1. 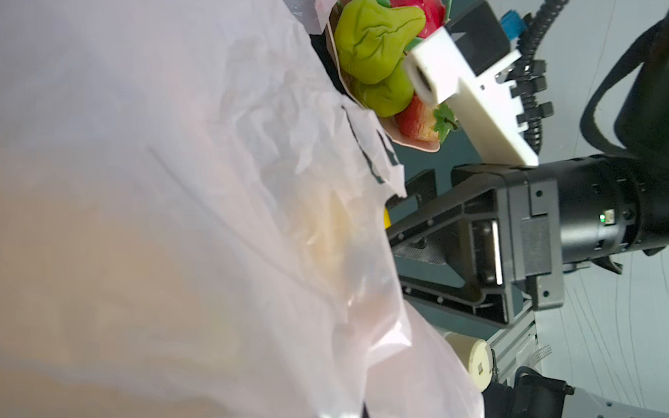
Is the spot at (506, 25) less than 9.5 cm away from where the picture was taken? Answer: No
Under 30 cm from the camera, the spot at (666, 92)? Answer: Yes
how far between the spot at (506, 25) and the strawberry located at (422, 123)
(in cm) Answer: Best guess: 19.7 cm.
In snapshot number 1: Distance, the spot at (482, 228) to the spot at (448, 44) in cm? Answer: Around 8.8 cm, point to point.
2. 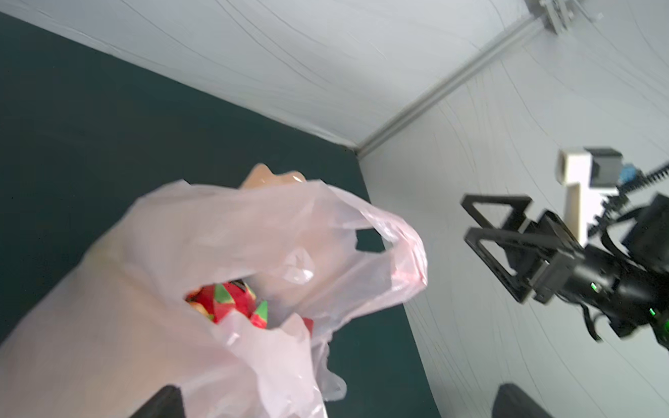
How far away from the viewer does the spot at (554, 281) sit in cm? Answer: Approximately 32.6 cm.
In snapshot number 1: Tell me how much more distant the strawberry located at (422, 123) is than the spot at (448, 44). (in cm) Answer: Around 20.1 cm, I think.
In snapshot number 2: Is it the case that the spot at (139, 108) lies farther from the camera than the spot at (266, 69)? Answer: No
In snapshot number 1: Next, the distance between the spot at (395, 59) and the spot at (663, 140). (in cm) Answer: roughly 21.9 cm
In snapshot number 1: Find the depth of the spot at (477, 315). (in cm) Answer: The depth is 17.3 cm.
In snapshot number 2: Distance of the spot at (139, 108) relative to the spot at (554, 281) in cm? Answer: ~61.1 cm
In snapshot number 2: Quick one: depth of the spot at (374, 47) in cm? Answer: The depth is 72.1 cm.
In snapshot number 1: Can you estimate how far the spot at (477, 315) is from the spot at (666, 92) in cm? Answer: They're about 12.8 cm apart.
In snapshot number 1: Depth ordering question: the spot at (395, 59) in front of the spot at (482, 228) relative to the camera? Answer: No
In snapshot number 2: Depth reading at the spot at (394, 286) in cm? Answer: That's 31.2 cm.
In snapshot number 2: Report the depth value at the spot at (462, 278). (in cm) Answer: The camera is 80.7 cm from the spot at (462, 278).
